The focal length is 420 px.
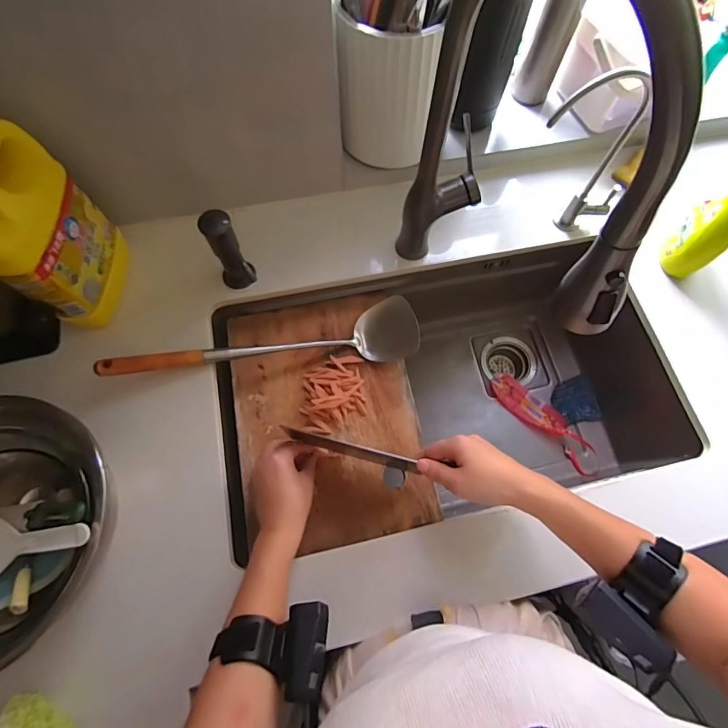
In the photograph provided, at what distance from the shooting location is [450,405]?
0.77 meters

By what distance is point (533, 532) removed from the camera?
0.49 meters

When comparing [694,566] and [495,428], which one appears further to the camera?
[495,428]

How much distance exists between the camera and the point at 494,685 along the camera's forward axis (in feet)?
0.75

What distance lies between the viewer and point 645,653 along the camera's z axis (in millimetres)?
335

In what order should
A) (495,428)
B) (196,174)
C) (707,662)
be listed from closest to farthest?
(707,662), (196,174), (495,428)

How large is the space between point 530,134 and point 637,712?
771 millimetres

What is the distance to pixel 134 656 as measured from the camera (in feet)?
1.69

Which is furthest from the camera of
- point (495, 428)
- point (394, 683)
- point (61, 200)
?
point (495, 428)

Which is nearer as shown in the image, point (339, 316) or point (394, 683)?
point (394, 683)

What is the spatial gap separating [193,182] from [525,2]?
0.50 meters

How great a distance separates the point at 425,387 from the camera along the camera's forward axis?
30.87 inches

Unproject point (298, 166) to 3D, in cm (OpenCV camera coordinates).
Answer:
(-10.0, -30.8, 63.3)

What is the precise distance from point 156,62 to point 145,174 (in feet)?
0.50

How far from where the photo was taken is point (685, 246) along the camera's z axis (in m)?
0.56

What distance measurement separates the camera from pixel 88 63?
1.717 ft

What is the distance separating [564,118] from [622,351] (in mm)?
398

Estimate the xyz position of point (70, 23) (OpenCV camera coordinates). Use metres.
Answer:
(-0.358, -0.418, 0.503)

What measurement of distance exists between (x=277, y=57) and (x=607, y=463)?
844 mm

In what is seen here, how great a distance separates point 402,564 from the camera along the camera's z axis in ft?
1.64

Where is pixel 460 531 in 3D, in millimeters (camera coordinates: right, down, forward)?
(118, 201, 512)

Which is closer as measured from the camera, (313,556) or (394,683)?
(394,683)

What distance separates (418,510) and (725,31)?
30.92 inches
